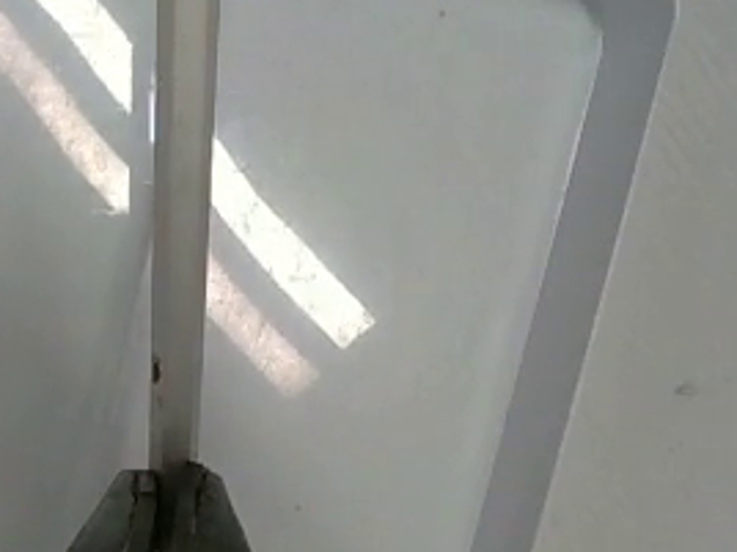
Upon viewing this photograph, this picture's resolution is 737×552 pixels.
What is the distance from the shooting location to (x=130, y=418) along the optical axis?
0.263m

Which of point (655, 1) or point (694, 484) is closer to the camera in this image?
point (655, 1)

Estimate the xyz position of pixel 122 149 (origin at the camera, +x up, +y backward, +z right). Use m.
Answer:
(0.031, -0.262, -0.060)

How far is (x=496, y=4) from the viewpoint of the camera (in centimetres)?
28.2

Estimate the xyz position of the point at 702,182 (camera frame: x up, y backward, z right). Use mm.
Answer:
(24, -298, 86)

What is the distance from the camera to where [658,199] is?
11.65 inches

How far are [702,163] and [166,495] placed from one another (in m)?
0.211

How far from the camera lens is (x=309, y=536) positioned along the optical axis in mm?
275

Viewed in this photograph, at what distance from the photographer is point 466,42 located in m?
0.280

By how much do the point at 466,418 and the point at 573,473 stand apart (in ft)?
0.113

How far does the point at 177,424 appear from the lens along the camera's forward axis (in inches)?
5.88

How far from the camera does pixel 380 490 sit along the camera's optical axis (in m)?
0.279

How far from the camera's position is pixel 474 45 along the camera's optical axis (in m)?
0.281

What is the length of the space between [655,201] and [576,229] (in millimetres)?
24

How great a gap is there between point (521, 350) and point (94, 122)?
123 millimetres

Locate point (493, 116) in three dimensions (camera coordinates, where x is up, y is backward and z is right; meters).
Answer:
(0.039, -0.282, 0.030)

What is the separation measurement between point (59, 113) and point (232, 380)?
7.8 cm

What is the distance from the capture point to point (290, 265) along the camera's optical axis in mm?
272

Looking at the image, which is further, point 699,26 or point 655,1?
point 699,26
